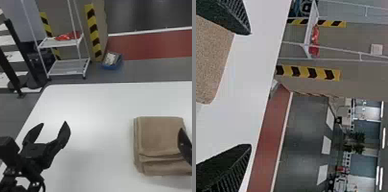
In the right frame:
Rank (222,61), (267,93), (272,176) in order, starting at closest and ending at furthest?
(222,61), (267,93), (272,176)

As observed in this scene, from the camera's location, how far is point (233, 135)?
1.521 ft

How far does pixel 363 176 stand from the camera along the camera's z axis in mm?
11863

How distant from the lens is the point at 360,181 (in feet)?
38.661

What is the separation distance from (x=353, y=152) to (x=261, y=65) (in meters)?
13.146

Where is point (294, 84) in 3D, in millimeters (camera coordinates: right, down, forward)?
(41, -144, 2739)

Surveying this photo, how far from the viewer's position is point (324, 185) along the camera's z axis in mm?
7489

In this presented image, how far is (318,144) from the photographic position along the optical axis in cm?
574.2

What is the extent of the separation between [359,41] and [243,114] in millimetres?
2039

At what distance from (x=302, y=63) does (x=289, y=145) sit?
1.617m

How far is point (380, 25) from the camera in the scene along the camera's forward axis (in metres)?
2.208

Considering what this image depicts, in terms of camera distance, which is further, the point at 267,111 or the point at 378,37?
the point at 267,111

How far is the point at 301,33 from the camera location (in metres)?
2.452

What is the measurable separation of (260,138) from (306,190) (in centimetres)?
301.2

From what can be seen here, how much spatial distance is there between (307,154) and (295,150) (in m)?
1.021

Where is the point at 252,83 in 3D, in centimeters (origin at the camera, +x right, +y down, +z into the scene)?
(-8.8, -2.8, 50.5)

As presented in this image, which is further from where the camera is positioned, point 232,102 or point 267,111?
point 267,111

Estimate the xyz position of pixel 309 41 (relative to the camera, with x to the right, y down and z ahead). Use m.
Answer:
(0.181, -0.546, 2.087)

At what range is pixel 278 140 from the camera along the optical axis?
3060mm

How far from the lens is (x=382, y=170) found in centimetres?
1032.2

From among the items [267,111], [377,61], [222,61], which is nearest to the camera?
[222,61]

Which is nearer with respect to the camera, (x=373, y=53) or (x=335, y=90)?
(x=373, y=53)

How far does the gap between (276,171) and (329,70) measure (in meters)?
1.664
